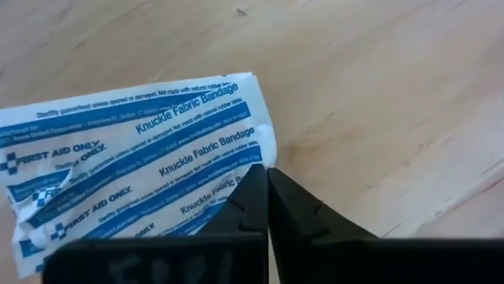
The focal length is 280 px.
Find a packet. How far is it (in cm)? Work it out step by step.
Location: (116, 163)
Edges: (6, 193), (271, 125)
Span in the image = √((271 − 6)² + (193 − 125)²) = 274 px
True span ≈ 8.9 cm
Depth = focal length × true span ÷ span in the image = 280 × 8.9 ÷ 274 = 9.1 cm
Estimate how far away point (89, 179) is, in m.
0.092
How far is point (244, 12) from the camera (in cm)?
9.6
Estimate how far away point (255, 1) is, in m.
0.096
